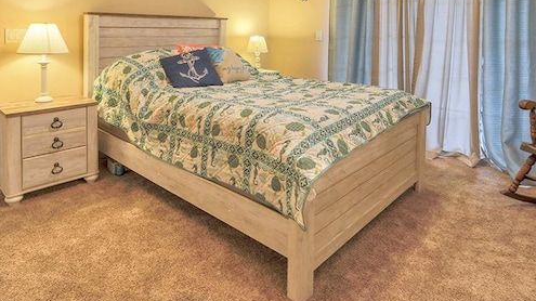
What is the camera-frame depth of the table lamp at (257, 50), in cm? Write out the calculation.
Opposite edges: (248, 41), (260, 66)
Actual span across the line of sight ≈ 32.4 cm
Apparent span = sqrt((260 - 248)^2 + (66 - 41)^2) = 28 px
Focal length ≈ 390 px
Depth = focal length * actual span / apparent span = 390 * 32.4 / 28 = 451.3 cm
